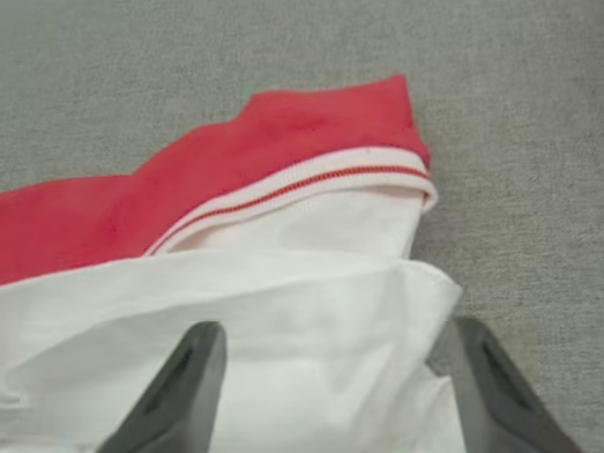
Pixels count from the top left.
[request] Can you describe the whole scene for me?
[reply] A red and white piece of cloth, which looks like a garment, lies loosely folded on a grey textured surface. One part has a white band with a thin red stripe along it. Two dark, blurry gripper fingers reach in from the bottom of the view.
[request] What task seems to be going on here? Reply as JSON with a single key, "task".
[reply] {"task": "handling or folding cloth"}
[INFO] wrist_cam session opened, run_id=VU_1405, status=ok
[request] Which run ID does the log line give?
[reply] The run ID in the log line is VU_1405.
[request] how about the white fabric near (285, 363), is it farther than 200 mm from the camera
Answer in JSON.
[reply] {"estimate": false}
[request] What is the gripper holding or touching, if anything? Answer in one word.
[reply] Fabric
